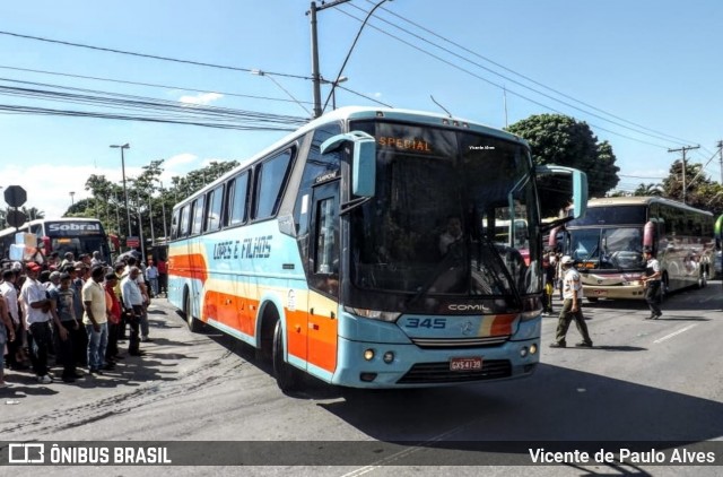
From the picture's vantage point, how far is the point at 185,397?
7652mm

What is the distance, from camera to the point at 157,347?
11977 millimetres

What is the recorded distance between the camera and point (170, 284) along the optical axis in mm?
17641

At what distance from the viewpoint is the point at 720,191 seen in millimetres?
55156

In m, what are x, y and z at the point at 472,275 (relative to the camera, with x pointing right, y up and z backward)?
(1.13, -0.37, -5.79)

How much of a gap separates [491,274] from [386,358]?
1.44 meters

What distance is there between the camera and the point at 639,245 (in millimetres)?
16812

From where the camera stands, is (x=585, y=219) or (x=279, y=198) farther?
(x=585, y=219)

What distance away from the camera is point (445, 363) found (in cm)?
558

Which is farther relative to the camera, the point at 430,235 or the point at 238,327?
the point at 238,327

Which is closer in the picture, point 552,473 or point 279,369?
point 552,473

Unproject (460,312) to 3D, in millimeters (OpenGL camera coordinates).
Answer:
(982, -735, -5637)

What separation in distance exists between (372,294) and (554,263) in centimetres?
1374

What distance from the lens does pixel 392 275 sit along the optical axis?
5520 millimetres

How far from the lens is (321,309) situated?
19.6 feet

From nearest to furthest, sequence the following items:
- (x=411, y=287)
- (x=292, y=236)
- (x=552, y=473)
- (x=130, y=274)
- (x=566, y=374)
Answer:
(x=552, y=473), (x=411, y=287), (x=292, y=236), (x=566, y=374), (x=130, y=274)

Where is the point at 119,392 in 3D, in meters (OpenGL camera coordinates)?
(-3.43, -2.18, -8.02)

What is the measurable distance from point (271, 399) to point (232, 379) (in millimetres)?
1633

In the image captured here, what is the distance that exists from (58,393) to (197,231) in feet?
18.3

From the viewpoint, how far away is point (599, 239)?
1742 centimetres

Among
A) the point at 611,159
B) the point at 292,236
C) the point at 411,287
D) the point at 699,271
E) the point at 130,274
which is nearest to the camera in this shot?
the point at 411,287

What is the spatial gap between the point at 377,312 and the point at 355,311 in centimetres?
22

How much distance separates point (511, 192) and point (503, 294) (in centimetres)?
116
